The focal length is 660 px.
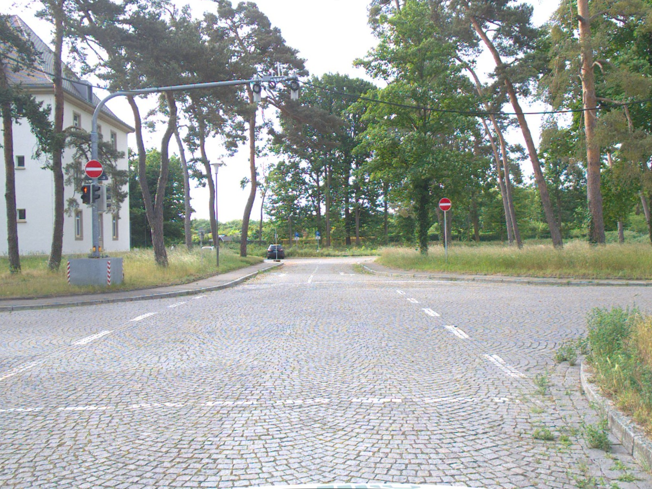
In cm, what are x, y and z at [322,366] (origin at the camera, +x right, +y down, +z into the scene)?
(-4, 142, 807)

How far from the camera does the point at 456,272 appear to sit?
96.1 feet

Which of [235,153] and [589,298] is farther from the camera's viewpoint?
[235,153]

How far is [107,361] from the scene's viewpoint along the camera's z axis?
29.2 feet

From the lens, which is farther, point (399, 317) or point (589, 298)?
point (589, 298)

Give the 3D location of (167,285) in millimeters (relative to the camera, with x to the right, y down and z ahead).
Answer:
(-5838, 1446, 24356)

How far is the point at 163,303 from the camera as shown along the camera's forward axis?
58.4 feet

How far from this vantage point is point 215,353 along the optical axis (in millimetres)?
9251

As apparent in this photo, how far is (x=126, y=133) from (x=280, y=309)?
5094cm

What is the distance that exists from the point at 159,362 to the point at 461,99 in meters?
30.3

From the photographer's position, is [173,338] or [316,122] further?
[316,122]

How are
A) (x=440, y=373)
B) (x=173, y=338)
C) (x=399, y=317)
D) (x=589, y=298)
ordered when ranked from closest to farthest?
(x=440, y=373), (x=173, y=338), (x=399, y=317), (x=589, y=298)

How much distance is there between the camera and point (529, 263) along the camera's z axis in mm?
26723

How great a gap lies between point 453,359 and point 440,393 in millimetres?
1907

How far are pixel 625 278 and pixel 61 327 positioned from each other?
62.7 ft

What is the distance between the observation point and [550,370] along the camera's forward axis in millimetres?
7792

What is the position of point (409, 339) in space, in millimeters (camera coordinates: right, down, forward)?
(1286, 1392, 10142)

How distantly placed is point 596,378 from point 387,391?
204 centimetres

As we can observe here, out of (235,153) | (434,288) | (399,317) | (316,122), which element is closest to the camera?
(399,317)

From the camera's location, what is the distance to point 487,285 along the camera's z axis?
22702 mm

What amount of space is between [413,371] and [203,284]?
1889 centimetres

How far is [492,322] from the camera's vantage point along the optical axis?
11974mm

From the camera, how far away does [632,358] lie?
6718mm
